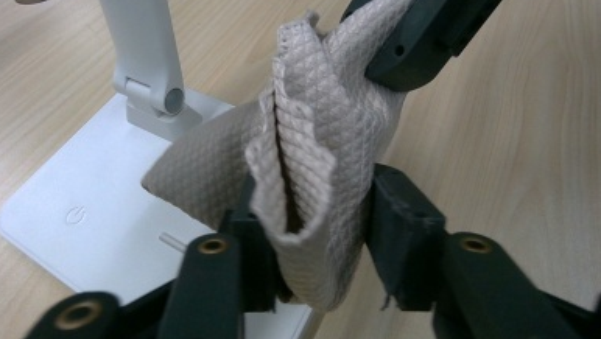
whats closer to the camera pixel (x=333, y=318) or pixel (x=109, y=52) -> pixel (x=333, y=318)
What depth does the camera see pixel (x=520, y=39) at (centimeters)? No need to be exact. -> 24
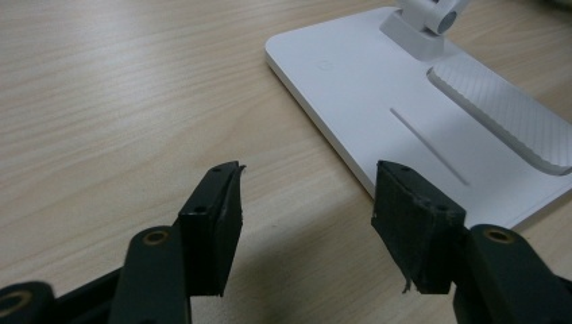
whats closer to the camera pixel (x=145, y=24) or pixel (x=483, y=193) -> pixel (x=483, y=193)
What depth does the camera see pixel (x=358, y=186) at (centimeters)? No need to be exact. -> 15
